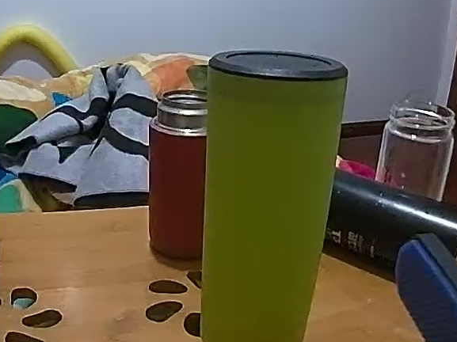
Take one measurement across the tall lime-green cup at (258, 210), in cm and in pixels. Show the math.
Real size ≈ 5.9 cm
Endpoints: (205, 207), (326, 214)
Size in the image = √((326 - 205)² + (214 - 207)²) = 121 px
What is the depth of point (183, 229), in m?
0.374
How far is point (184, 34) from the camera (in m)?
2.028
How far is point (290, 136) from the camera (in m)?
0.206
